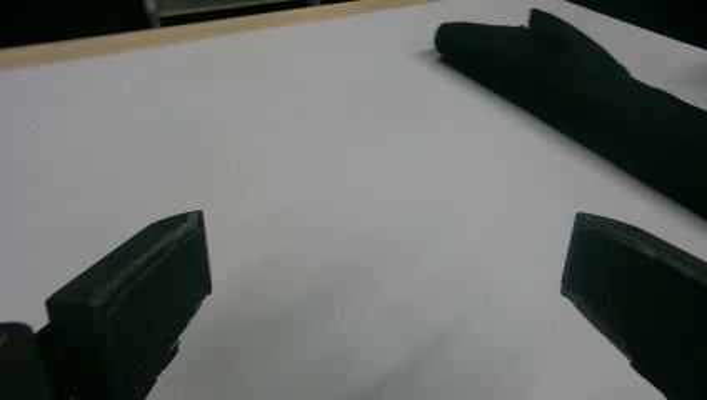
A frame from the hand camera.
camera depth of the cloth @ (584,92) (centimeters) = 30
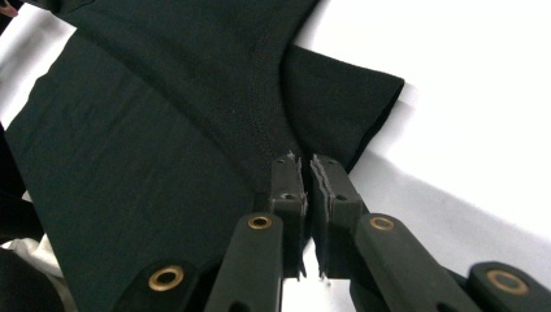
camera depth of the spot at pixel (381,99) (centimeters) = 12
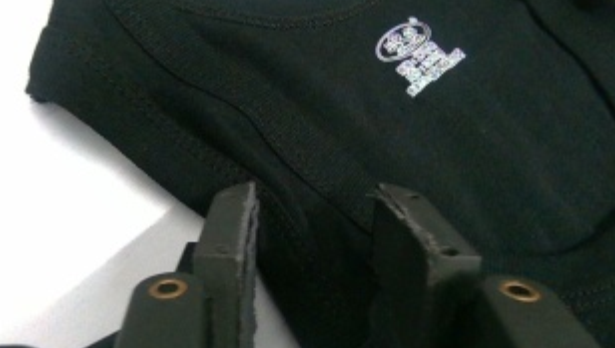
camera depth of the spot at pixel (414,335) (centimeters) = 8
